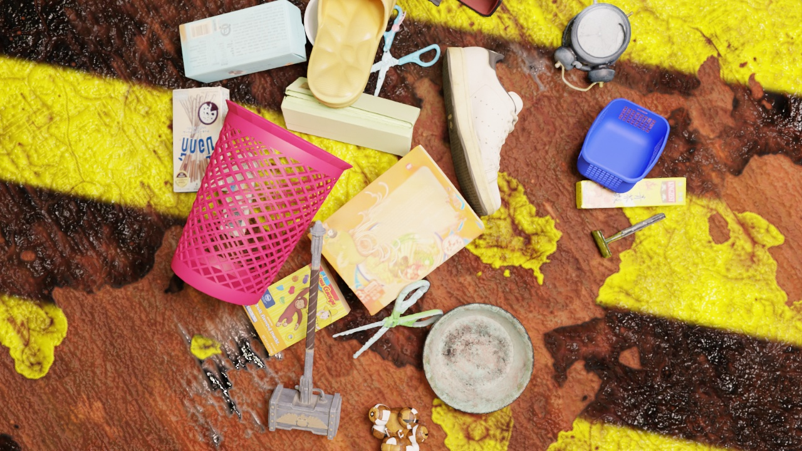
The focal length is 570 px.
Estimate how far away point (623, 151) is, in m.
0.76
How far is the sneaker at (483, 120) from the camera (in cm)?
80.7
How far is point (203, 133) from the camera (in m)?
0.82
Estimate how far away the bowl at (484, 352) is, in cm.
82.9
